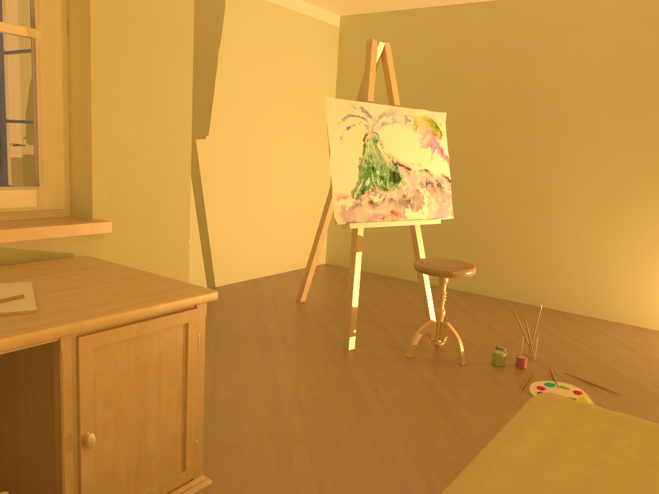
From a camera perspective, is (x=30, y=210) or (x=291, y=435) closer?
(x=30, y=210)

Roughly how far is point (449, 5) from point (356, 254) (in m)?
2.64

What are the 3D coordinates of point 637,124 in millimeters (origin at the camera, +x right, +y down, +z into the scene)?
(2198, -875, 4074)

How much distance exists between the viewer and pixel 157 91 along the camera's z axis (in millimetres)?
2242

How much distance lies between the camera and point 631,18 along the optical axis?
4.03 metres

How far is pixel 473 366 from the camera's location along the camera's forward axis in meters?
3.19

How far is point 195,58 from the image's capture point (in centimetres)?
411

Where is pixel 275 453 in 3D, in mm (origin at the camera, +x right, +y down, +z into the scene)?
(-207, 784, 2169)

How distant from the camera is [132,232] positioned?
224 cm

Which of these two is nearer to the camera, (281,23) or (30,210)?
(30,210)

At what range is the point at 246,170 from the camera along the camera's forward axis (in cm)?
469

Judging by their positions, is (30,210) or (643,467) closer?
(643,467)

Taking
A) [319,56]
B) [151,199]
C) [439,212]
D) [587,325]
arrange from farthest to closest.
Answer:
[319,56] > [587,325] > [439,212] > [151,199]

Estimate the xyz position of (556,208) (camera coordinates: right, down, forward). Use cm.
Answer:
(177, -30, 445)

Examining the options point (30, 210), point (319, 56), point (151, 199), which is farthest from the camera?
point (319, 56)

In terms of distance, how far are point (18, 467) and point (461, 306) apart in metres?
3.46

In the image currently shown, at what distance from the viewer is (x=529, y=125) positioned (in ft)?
14.8

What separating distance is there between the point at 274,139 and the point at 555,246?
247 centimetres

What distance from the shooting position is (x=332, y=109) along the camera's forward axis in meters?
3.24

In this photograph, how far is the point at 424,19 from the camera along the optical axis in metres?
4.93

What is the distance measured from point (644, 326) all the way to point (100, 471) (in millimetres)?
3969

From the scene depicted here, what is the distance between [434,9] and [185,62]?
3.20m

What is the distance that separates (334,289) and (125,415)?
330 cm
